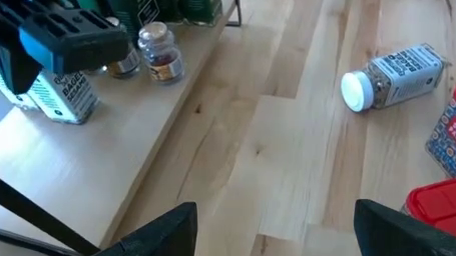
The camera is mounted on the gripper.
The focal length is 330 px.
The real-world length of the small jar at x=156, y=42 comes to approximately 6.4 cm.
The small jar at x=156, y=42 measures 3.8 cm across.
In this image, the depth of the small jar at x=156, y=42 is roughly 33.3 cm.
